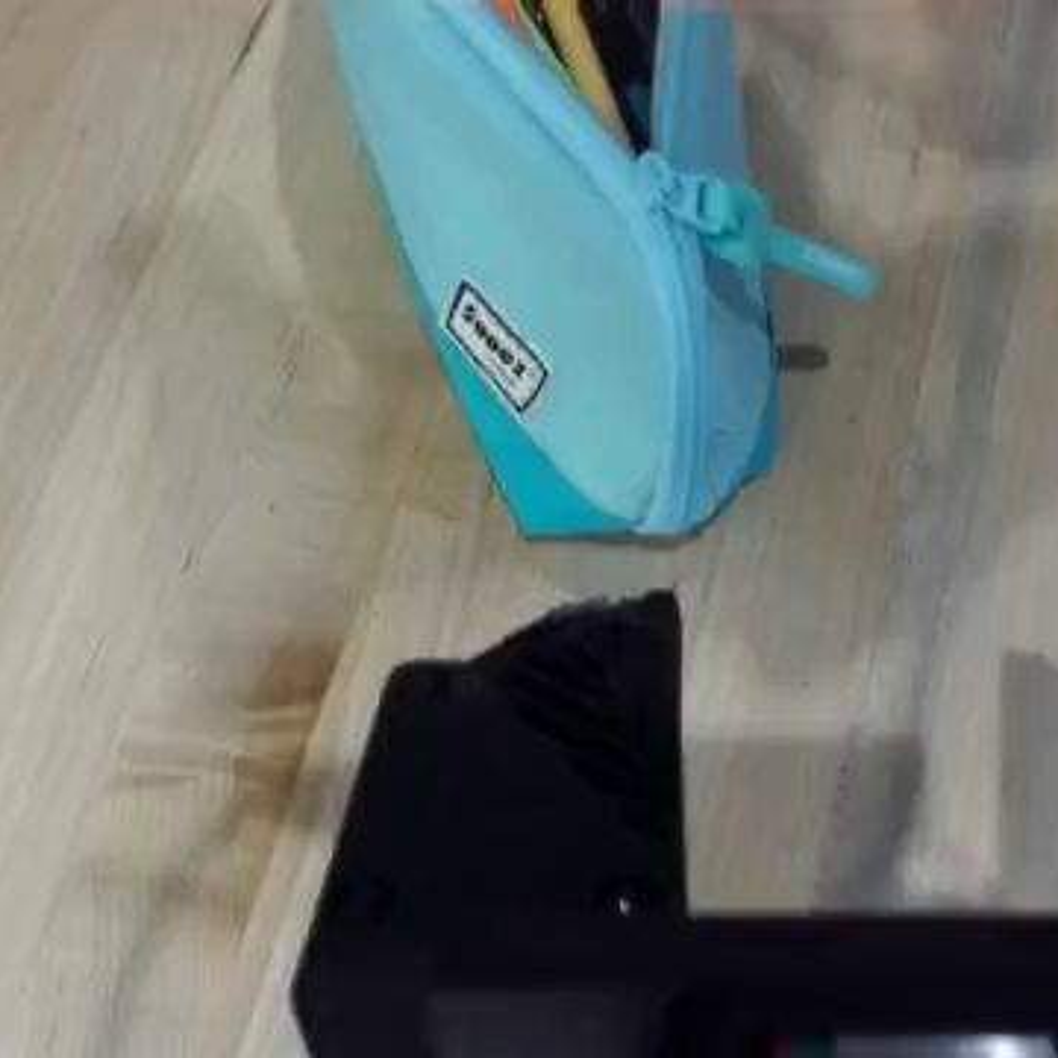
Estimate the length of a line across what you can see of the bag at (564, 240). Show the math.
Real span: about 9.3 cm
Edges: (419, 308), (744, 157)
Apparent span = sqrt((744 - 419)^2 + (308 - 157)^2) = 358 px
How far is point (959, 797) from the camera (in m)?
0.289
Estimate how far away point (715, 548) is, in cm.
30.2
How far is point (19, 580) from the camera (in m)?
0.285
